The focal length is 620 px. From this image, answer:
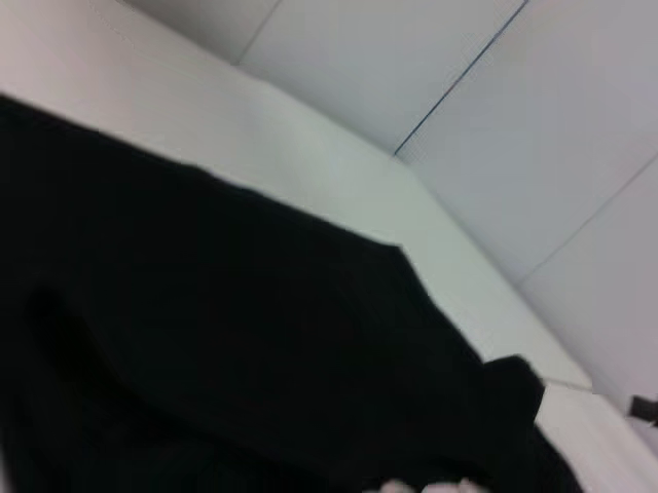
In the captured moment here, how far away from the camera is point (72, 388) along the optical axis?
0.30 meters

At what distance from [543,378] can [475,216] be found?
0.42 meters

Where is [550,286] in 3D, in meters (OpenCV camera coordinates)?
(0.373, 0.059, 1.029)

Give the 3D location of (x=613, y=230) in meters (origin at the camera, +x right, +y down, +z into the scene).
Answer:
(0.451, -0.030, 0.979)

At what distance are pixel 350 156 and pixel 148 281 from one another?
0.67m

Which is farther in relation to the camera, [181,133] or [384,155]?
[384,155]

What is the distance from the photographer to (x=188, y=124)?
657 millimetres

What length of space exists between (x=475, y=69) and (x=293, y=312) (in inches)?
33.93

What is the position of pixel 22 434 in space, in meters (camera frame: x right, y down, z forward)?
(-0.125, 0.077, 0.264)

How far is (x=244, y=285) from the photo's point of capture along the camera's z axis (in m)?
0.47

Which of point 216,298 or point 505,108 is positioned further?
point 505,108

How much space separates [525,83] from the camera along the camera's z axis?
1.12 metres

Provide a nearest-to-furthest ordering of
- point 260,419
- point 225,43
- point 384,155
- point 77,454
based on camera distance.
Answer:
1. point 77,454
2. point 260,419
3. point 225,43
4. point 384,155

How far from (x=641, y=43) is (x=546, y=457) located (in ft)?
2.40

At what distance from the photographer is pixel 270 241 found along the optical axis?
1.847ft

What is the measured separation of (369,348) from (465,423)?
0.346 ft

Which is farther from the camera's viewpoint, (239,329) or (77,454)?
(239,329)

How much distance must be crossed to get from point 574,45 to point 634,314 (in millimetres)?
469

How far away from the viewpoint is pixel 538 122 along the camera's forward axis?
1097 mm

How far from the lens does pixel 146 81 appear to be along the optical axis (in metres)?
0.67

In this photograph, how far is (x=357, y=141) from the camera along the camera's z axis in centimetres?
115.5

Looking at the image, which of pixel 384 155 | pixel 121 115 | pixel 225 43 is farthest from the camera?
pixel 384 155

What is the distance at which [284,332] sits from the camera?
46.1cm
